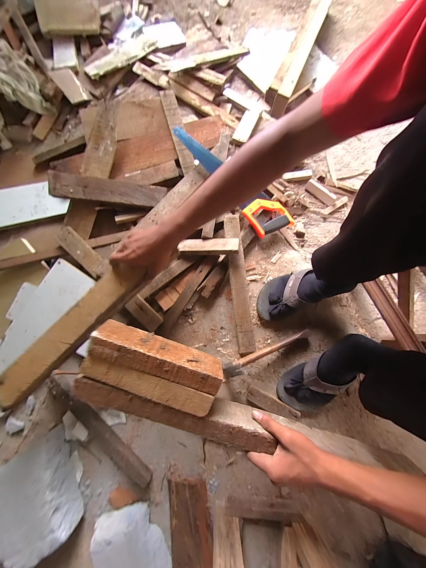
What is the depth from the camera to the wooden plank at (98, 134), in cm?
57.6
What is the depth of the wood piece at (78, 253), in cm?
51.6
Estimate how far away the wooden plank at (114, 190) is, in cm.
55.1
